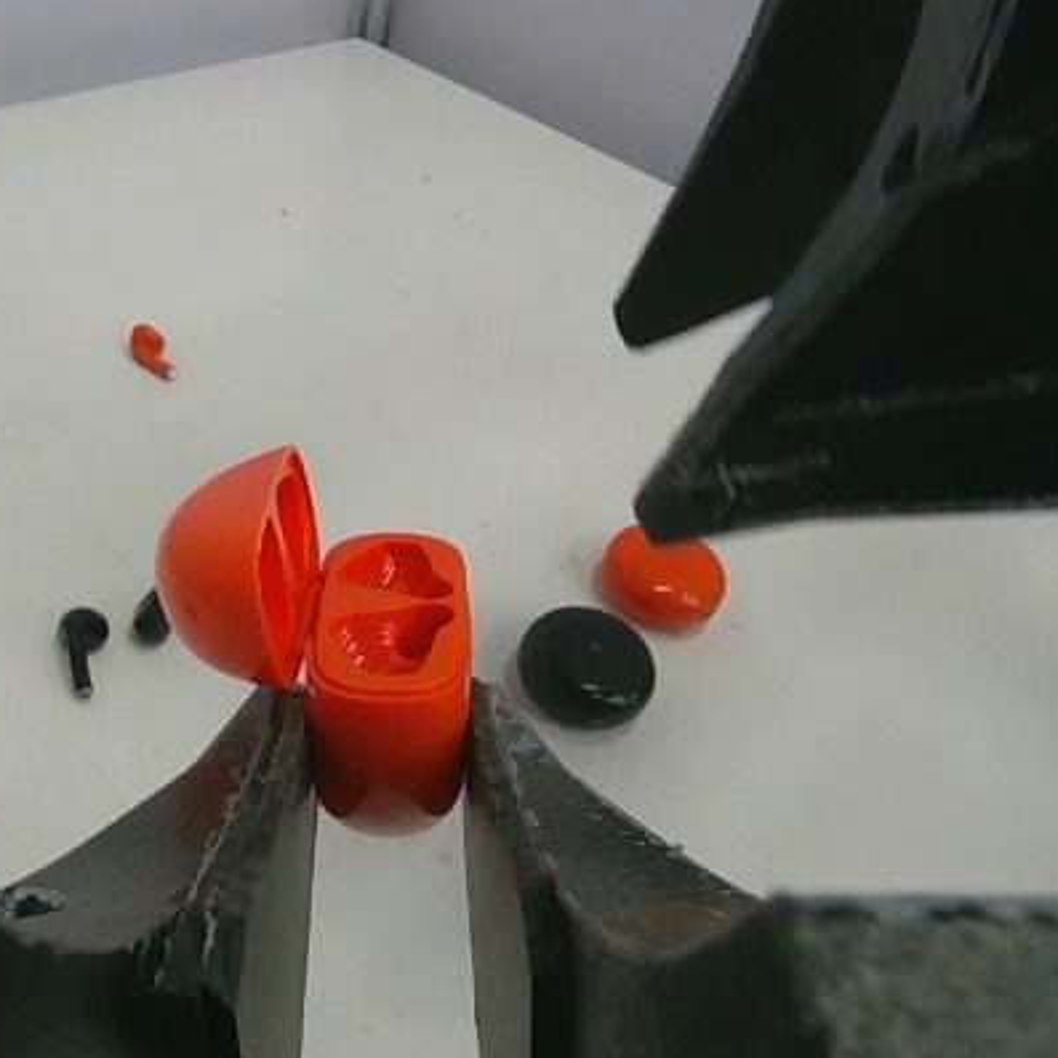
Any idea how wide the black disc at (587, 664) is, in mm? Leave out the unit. 48
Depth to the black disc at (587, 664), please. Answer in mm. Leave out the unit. 362
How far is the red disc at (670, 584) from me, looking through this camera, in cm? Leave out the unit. 40.2
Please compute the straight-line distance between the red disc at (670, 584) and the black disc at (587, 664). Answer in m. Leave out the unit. 0.063
